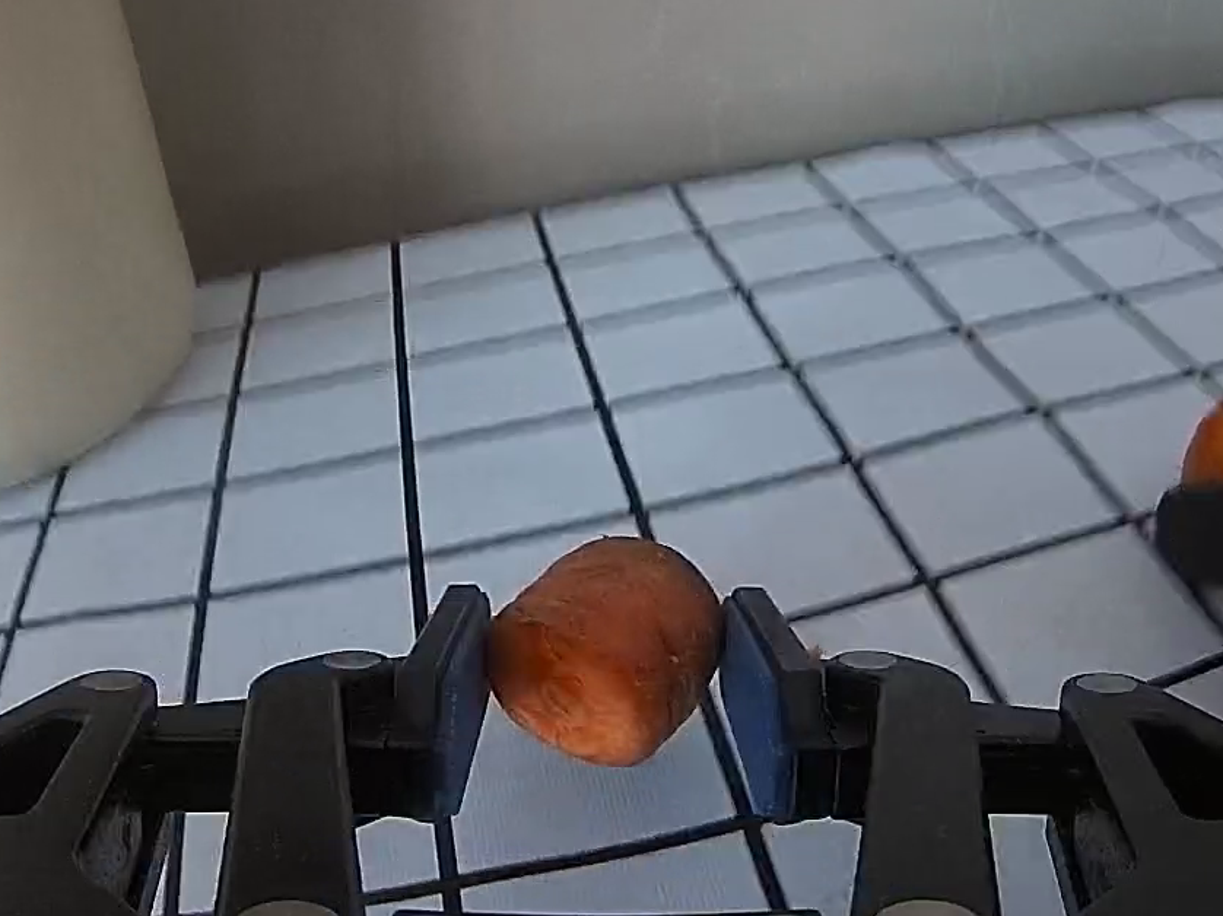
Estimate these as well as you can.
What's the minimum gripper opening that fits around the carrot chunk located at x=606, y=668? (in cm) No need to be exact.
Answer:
3 cm
